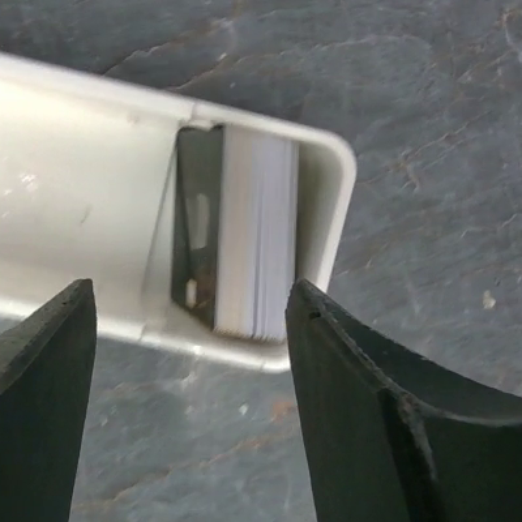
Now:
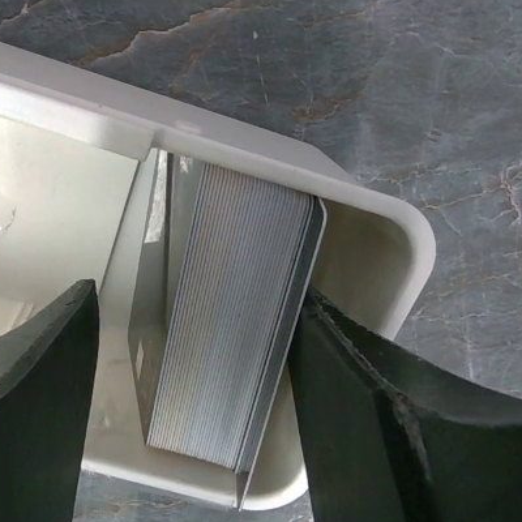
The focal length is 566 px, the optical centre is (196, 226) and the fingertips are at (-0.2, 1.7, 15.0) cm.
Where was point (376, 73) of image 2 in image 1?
[308, 101]
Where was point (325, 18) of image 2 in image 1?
[272, 72]
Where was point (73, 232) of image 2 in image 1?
[128, 218]
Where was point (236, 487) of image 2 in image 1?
[261, 356]
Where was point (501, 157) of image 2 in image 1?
[395, 146]
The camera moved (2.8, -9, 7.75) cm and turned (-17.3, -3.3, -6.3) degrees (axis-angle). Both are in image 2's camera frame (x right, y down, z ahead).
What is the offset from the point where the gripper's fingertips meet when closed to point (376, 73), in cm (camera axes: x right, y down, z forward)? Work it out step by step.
Match in image 1: (308, 101)
Lens distortion: small
Without the rotation = (308, 101) rotated by (17.3, 3.3, 6.3) degrees = (384, -83)
Disparity in y = -83 - 73 = -156 px
Pixels from centre = -83 - 226 = -309 px
Depth = (focal length × move down - pixels from centre × move ahead) / disparity = (566 × (-9) - (-309) × 7.75) / (-156) = (-5094 - (-2394.75)) / (-156) = -2699.25 / (-156) = 17.3 cm
Right of the camera = (x - centre x) × depth / focal length = (376 - 196) × 17.3 / 566 = 5.5 cm
Down from the camera = (y - centre y) × depth / focal length = (73 - 226) × 17.3 / 566 = -4.7 cm
From the fingertips = (right, down, depth) - fingertips = (5.5, -4.7, 17.3) - (-0.2, 1.7, 15.0) = (5.7, -6.4, 2.3) cm
If I closed now, would that point be between the fingertips? no
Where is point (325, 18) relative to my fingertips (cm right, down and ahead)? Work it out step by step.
Match in image 1: (272, 72)
Lens distortion: small
Without the rotation = (272, 72) rotated by (17.3, 3.3, 6.3) degrees = (348, -124)
Disparity in y = -124 - 18 = -142 px
Pixels from centre = -124 - 226 = -350 px
Depth = (focal length × move down - pixels from centre × move ahead) / disparity = (566 × (-9) - (-350) × 7.75) / (-142) = (-5094 - (-2712.5)) / (-142) = -2381.5 / (-142) = 16.8 cm
Right of the camera = (x - centre x) × depth / focal length = (325 - 196) × 16.8 / 566 = 3.8 cm
Down from the camera = (y - centre y) × depth / focal length = (18 - 226) × 16.8 / 566 = -6.2 cm
From the fingertips = (right, down, depth) - fingertips = (3.8, -6.2, 16.8) - (-0.2, 1.7, 15.0) = (4.0, -7.9, 1.8) cm
If I closed now, would that point be between the fingertips? no
